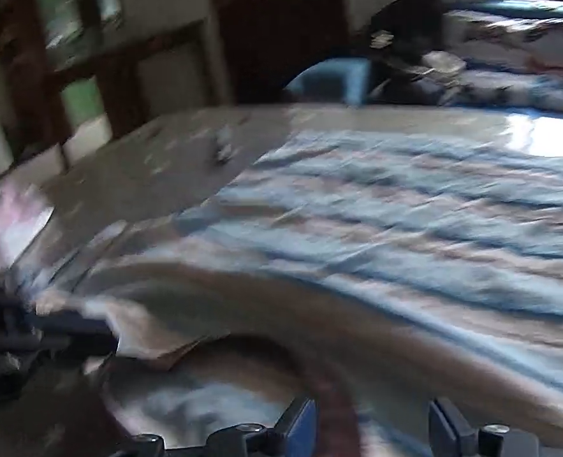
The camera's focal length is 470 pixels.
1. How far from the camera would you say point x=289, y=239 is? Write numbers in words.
thirty-seven centimetres
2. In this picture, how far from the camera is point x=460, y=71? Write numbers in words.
one hundred sixty-one centimetres
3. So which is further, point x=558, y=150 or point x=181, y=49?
point x=181, y=49
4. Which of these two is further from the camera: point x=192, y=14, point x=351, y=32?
point x=192, y=14
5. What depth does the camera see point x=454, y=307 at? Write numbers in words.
twenty-six centimetres
